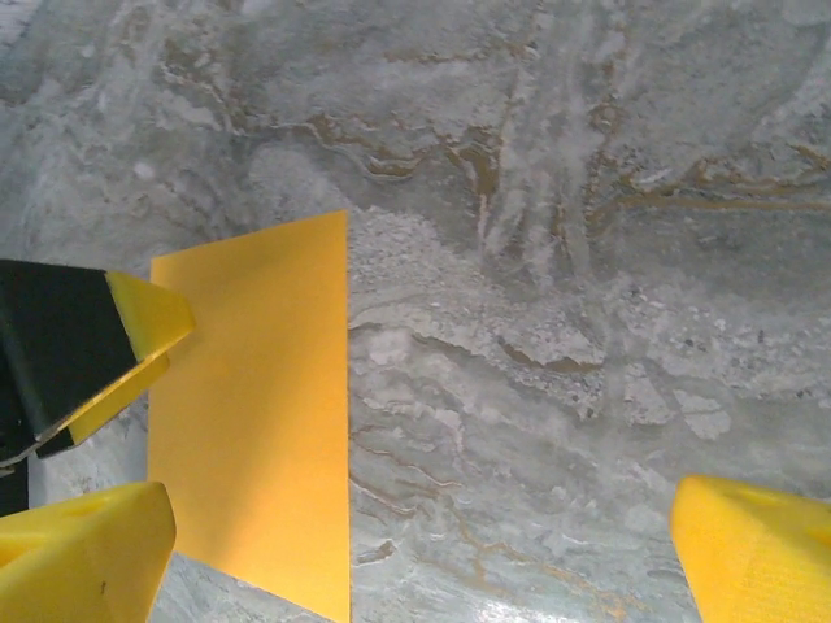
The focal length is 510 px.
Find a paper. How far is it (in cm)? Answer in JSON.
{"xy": [249, 427], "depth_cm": 28.5}
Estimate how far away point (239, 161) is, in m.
0.304
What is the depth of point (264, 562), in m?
0.272
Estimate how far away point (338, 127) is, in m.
0.253
